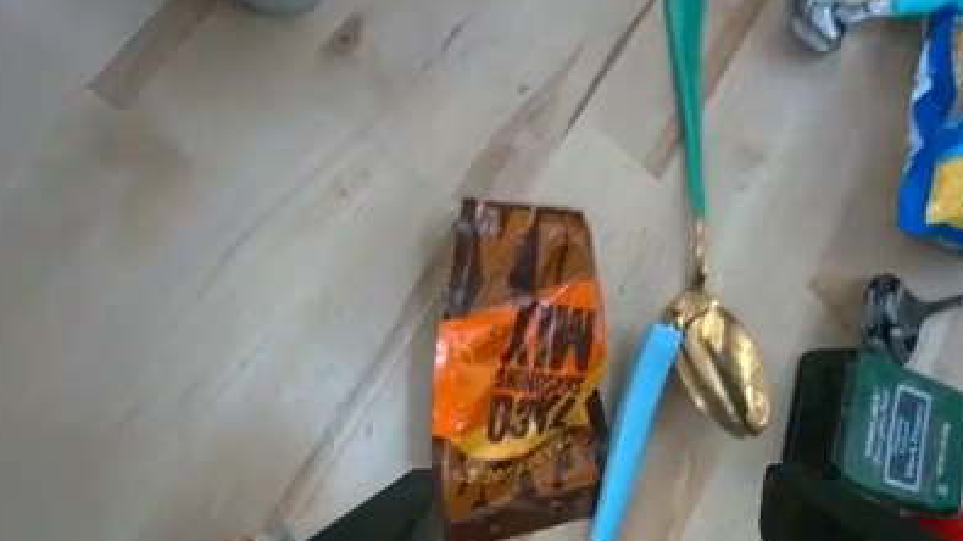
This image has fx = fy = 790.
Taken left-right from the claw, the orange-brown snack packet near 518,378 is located 1.7 cm to the left.
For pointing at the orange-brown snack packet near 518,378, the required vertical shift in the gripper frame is down.
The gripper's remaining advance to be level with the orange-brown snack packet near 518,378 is 15.6 cm.
